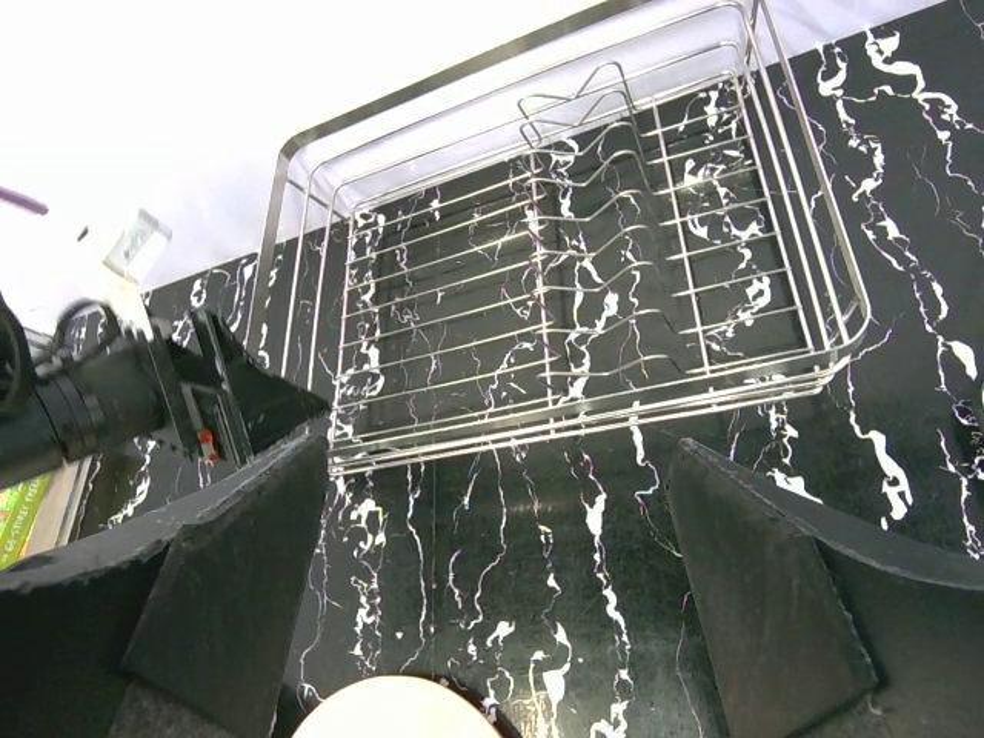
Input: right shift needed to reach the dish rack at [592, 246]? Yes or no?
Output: Yes.
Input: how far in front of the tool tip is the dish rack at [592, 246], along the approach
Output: That'd be 31.8 cm.
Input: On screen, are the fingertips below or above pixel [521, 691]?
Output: The fingertips appear above pixel [521, 691] in the frame.
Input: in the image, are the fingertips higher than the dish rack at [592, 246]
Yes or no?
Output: No.
